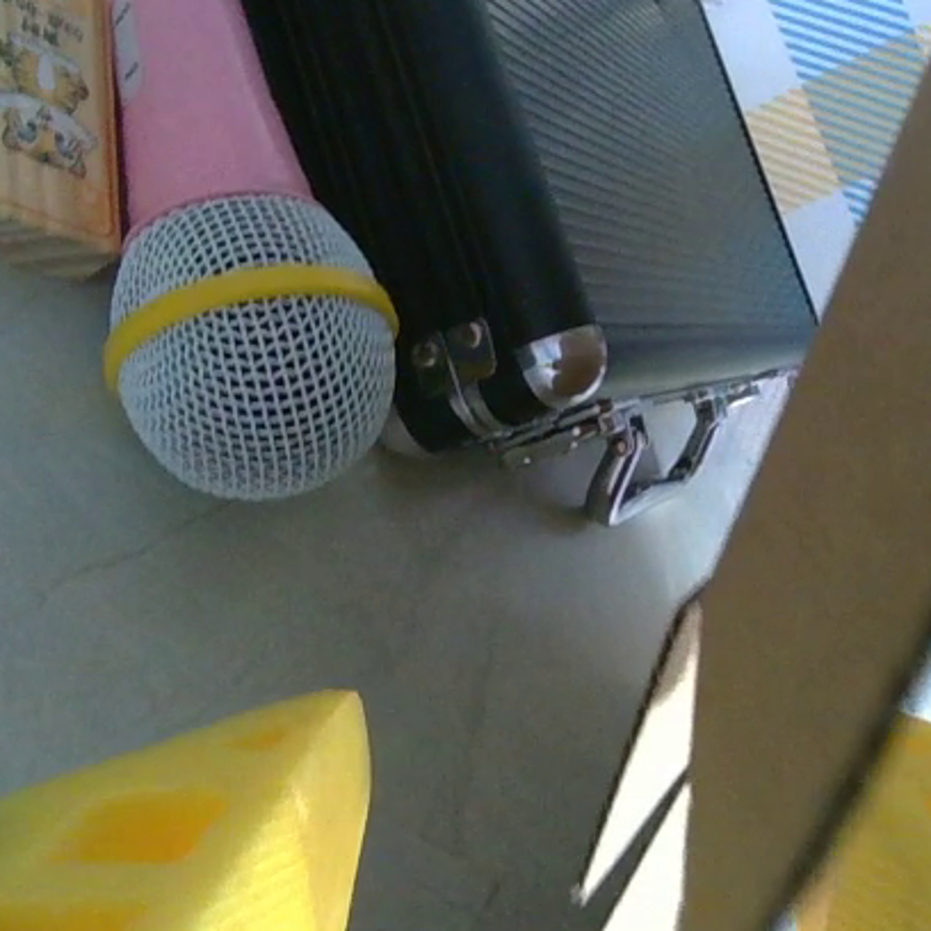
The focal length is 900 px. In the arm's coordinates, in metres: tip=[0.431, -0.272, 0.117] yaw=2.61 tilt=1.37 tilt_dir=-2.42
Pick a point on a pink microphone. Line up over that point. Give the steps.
Pink microphone: at (249, 347)
Where the gripper would land: (37, 880)
Offset right in the picture ≈ -0.021 m (as if seen from straight overhead; perspective puts the point's pixel right of the landing spot)
Offset up in the picture ≈ 0.069 m
Picture right, in the arm's axes = (cos(yaw), sin(yaw)) = (cos(2.61), sin(2.61)) = (-0.862, 0.507)
Picture up, in the arm's axes = (-sin(yaw), cos(yaw)) = (-0.507, -0.862)
Move = offset right × picture right + offset up × picture up = -0.021 × (-0.862, 0.507) + 0.069 × (-0.507, -0.862) = (-0.017, -0.070) m
Goal = tip + move = (0.431, -0.272) + (-0.017, -0.070) = (0.414, -0.342) m
Length of the move = √((-0.017)² + (-0.070)²) = 0.072 m
Lined up already (within 0.02 m)? 0.072 ≥ 0.02, so no
